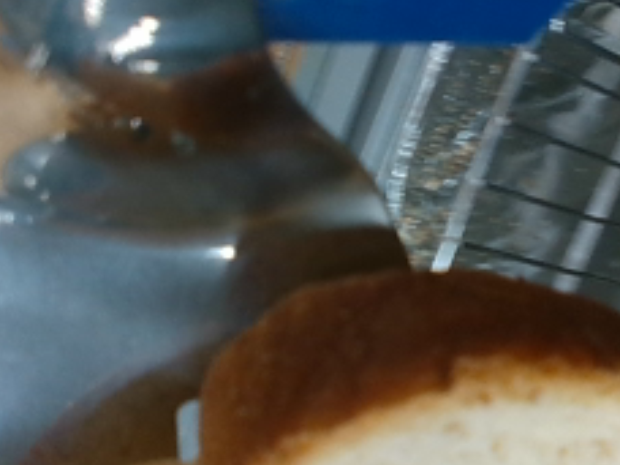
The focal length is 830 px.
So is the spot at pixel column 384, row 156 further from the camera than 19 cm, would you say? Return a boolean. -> True
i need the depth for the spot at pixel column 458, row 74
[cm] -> ~26.5 cm.
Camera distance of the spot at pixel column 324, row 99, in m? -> ~0.277 m.
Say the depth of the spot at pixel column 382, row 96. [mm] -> ~267 mm.
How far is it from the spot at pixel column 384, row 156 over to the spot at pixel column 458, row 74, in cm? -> ~3.5 cm.
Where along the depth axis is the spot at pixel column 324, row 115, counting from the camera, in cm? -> ~27.8 cm.
